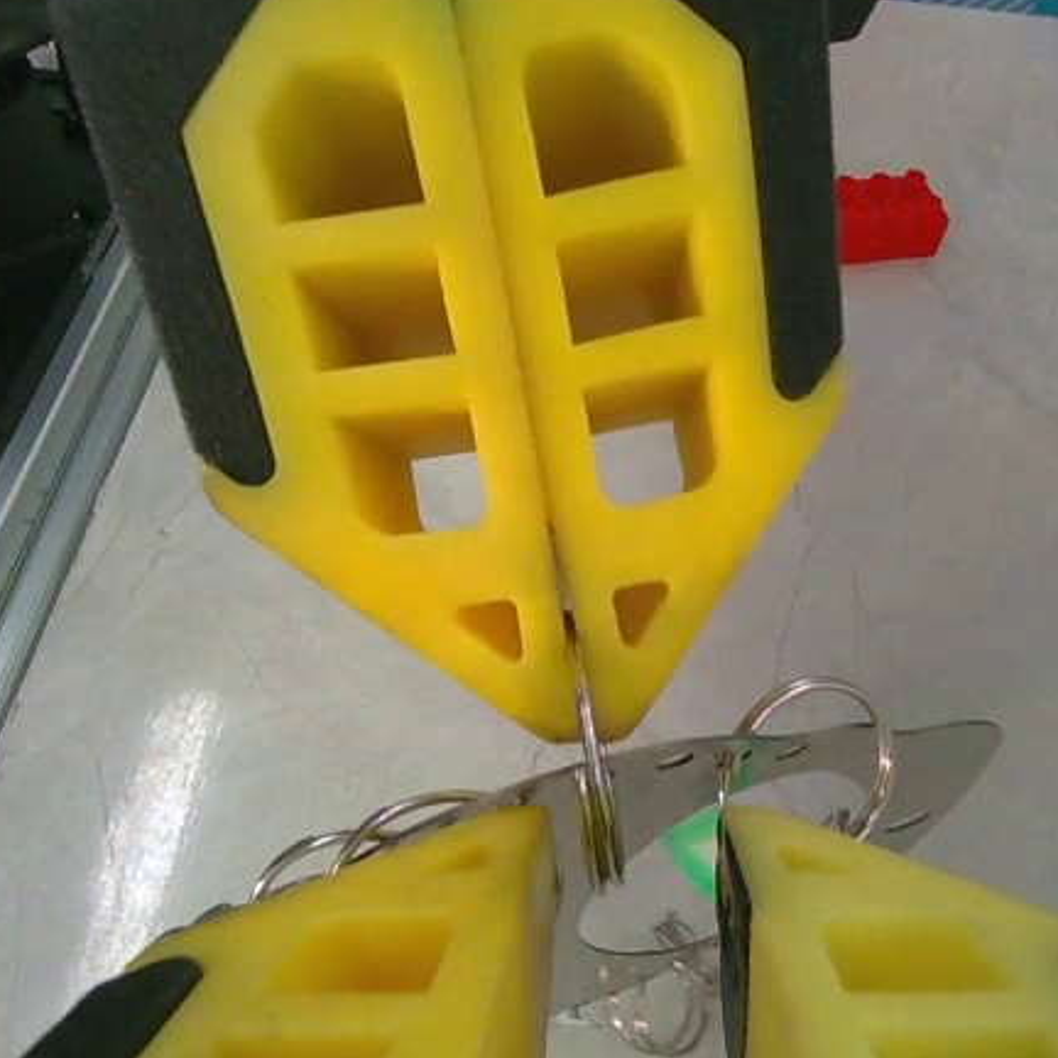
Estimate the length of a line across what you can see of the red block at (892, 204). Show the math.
Real span ~ 3.5 cm
Opposite edges: (890, 173), (896, 259)
Span in the image = sqrt((896 - 890)**2 + (259 - 173)**2) = 86 px
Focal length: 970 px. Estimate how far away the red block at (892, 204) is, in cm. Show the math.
Depth = focal length * real span / span in the image = 970 * 3.5 / 86 = 39.5 cm
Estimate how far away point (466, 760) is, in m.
0.27
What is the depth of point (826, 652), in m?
0.30
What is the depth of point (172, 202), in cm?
6.8
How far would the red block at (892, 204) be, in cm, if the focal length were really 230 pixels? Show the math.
Depth = focal length * real span / span in the image = 230 * 3.5 / 86 = 9.4 cm
